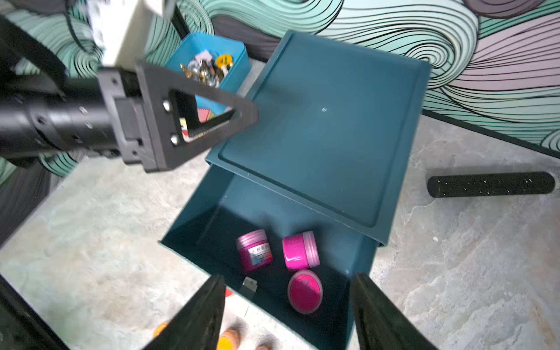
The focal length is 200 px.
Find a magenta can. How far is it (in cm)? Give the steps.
Location: (298, 246)
Endpoints: (284, 255), (316, 247)
Apparent size = sqrt((316 - 284)^2 + (255 - 247)^2) = 33 px
True size ≈ 3.6 cm
Depth = focal length * true size / apparent size = 200 * 3.6 / 33 = 21.8 cm
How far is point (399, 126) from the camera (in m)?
0.201
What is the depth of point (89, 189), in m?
0.469
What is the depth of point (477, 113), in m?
0.440
